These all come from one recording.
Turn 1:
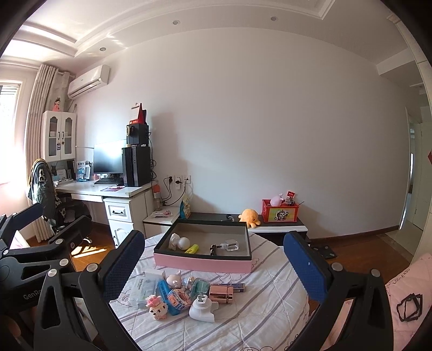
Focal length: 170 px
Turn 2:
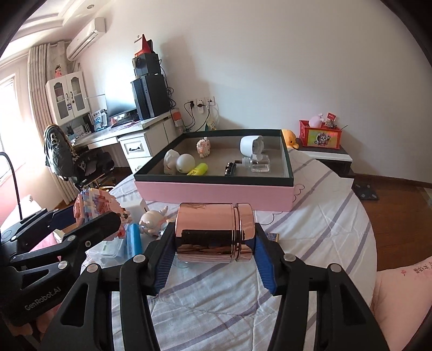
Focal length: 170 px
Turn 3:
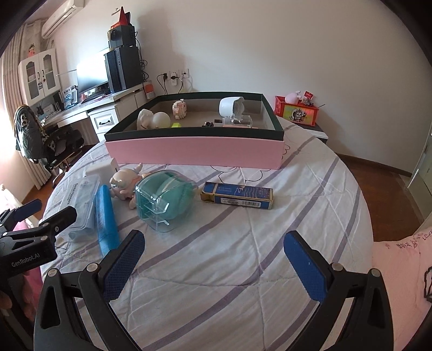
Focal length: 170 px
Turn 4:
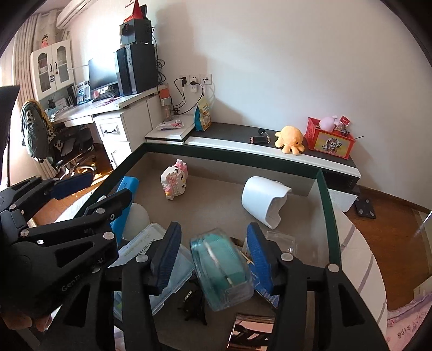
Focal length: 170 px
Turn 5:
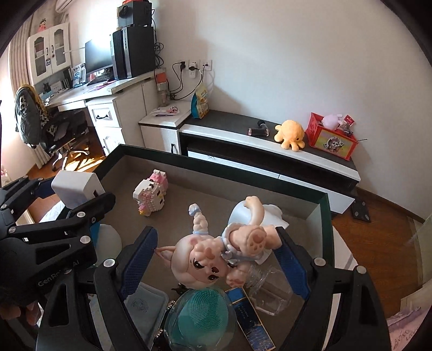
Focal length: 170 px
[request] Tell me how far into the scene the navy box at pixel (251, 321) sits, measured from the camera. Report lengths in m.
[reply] About 0.11m
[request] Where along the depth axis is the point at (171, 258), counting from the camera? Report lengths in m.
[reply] About 0.10m
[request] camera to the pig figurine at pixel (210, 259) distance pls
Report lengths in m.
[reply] About 0.09m
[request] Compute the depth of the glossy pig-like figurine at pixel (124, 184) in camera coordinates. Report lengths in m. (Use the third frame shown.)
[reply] About 0.18m
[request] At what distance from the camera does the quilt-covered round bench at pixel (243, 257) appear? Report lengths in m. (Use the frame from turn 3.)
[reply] About 0.14m
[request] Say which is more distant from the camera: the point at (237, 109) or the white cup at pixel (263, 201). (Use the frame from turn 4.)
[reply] The point at (237, 109)
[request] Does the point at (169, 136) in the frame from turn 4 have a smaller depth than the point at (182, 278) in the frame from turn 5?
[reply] No
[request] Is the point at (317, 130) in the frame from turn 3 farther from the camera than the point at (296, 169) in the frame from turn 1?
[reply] No
